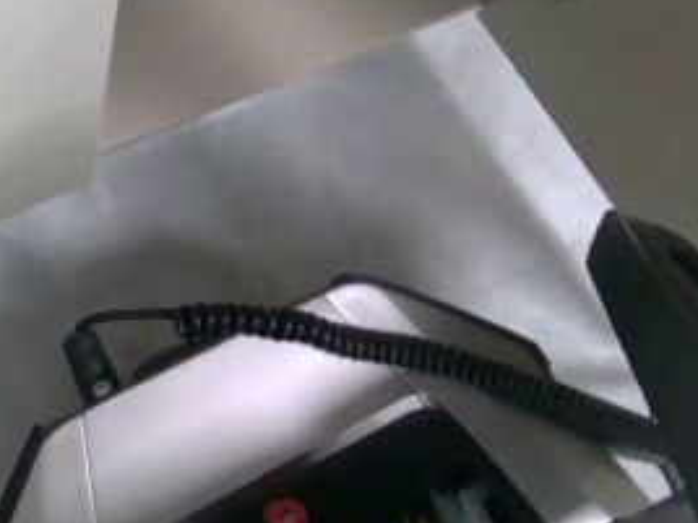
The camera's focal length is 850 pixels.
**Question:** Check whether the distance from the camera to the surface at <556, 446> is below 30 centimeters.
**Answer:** no

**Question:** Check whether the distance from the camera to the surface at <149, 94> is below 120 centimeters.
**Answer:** yes

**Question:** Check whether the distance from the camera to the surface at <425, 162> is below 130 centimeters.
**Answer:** yes

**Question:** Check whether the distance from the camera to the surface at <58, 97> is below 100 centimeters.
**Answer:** yes

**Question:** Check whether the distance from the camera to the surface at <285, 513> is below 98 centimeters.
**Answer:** yes

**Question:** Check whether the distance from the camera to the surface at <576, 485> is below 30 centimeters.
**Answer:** no

